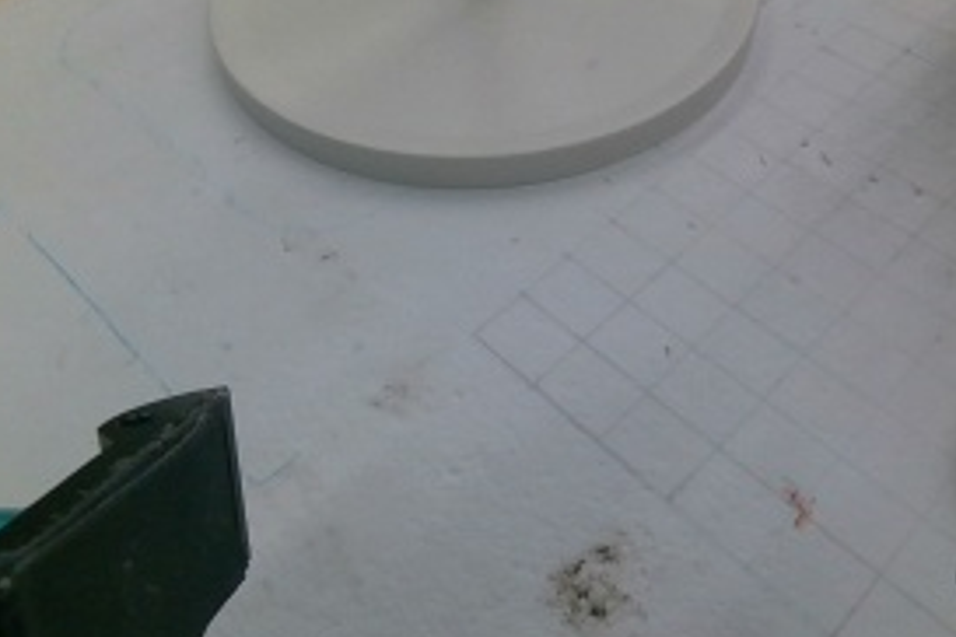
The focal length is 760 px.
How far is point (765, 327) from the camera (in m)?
0.219
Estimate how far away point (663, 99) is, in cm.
25.4
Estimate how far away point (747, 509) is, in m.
0.191
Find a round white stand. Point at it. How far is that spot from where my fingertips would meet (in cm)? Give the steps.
Where the fingertips would meet: at (594, 428), depth ~ 11.4 cm
Round white stand: at (439, 71), depth ~ 26.6 cm
Forward = object depth - fingertip depth = 26.6 - 11.4 = 15.2 cm
Right of the fingertips ~ -4.1 cm
Down from the fingertips ~ -11.5 cm
Distance = sqrt(forward**2 + right**2 + down**2) = sqrt(15.2**2 + (-4.1)**2 + (-11.5)**2) = 19.5 cm
